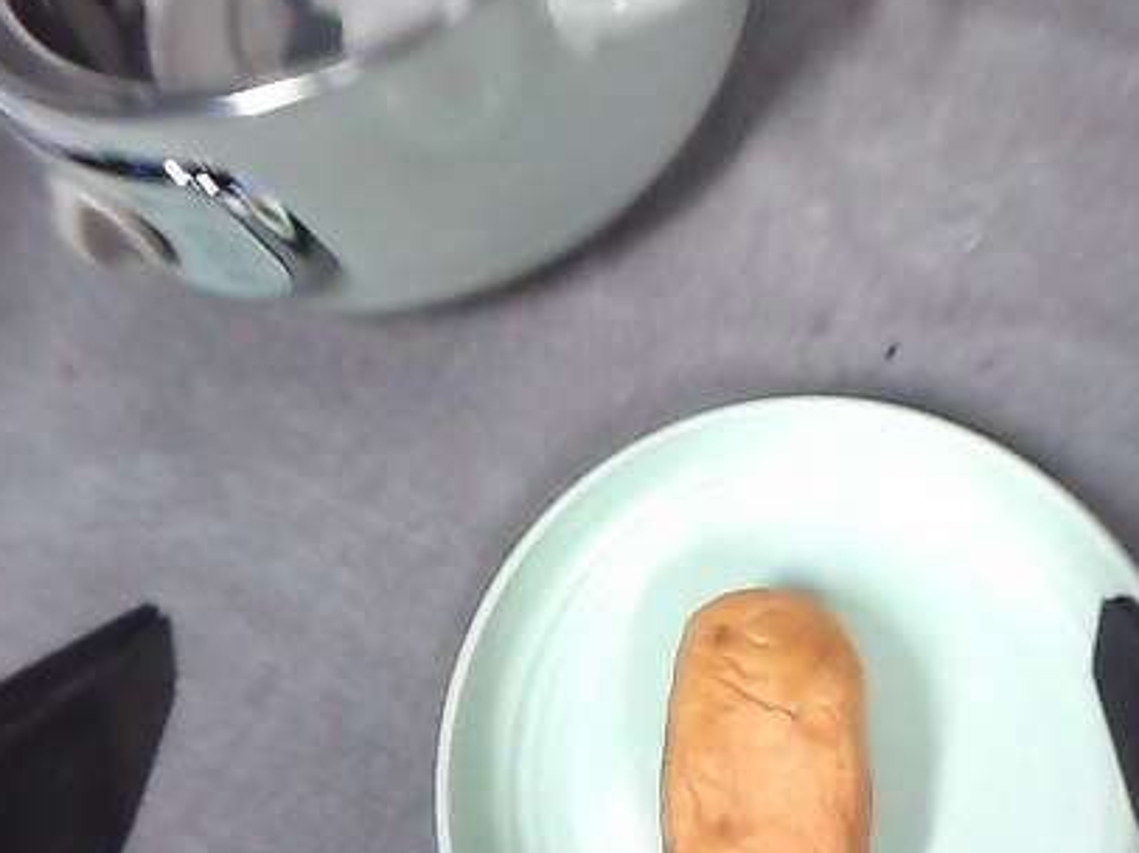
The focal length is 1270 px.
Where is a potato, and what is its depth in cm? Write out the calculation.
Pixel: (764, 761)
Edge pixels: (663, 781), (868, 781)
Size in pixels = 868 - 663 = 205 px
True size ≈ 5.0 cm
Depth = focal length * true size / size in pixels = 1270 * 5.0 / 205 = 31.0 cm
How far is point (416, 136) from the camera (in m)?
0.34
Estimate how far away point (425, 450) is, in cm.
42.1
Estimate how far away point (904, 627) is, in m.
0.35
